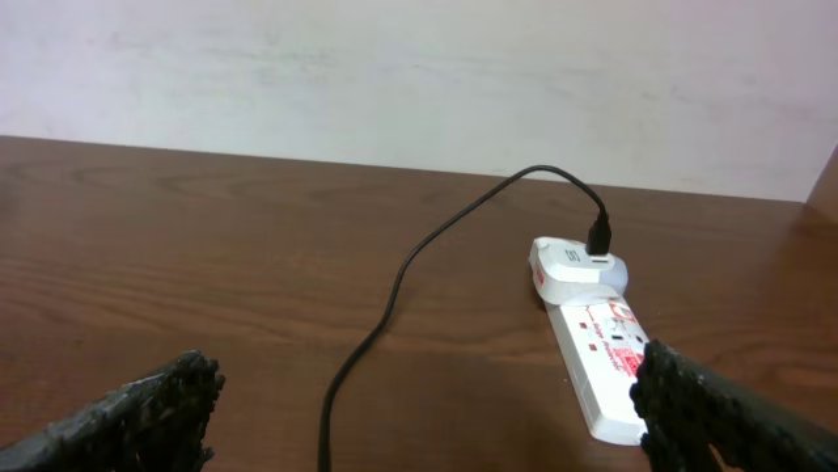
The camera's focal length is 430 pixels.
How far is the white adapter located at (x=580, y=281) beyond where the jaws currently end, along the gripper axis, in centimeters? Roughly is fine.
roughly 21 centimeters
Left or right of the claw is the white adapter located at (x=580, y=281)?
right
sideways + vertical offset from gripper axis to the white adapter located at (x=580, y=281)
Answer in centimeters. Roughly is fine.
13 centimeters to the right and 10 centimeters down
